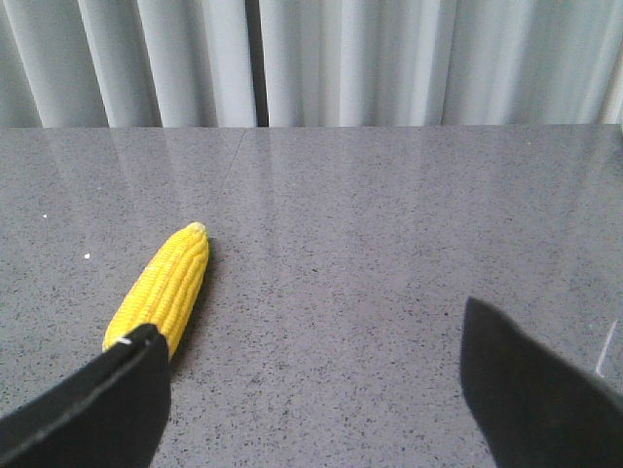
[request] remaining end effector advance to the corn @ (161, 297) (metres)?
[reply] Around 0.221m
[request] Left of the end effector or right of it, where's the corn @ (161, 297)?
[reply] Left
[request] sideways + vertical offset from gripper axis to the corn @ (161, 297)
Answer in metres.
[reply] Left 0.116m and down 0.109m
